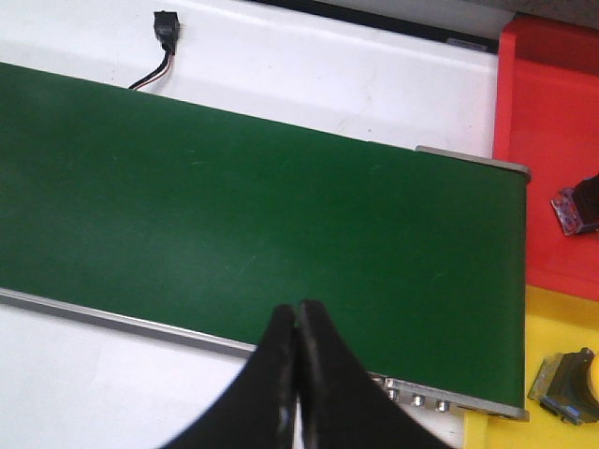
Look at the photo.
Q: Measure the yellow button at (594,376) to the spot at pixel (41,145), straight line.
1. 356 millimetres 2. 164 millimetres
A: 1. 356 millimetres
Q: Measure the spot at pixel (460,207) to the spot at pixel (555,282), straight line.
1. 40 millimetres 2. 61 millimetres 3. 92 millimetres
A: 3. 92 millimetres
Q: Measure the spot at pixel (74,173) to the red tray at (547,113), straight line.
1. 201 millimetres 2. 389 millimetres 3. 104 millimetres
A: 2. 389 millimetres
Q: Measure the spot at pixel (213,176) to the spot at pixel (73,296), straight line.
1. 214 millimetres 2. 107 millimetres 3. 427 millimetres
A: 2. 107 millimetres
